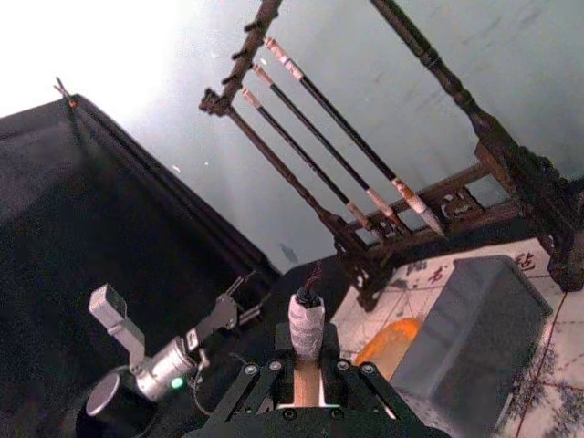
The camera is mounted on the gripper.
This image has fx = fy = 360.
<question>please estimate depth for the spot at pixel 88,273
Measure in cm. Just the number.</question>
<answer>94.3</answer>
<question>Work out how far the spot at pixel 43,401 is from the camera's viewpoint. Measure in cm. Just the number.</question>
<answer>81.6</answer>
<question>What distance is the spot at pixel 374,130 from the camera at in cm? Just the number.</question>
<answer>50.4</answer>
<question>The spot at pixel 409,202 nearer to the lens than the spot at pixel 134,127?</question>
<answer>Yes</answer>
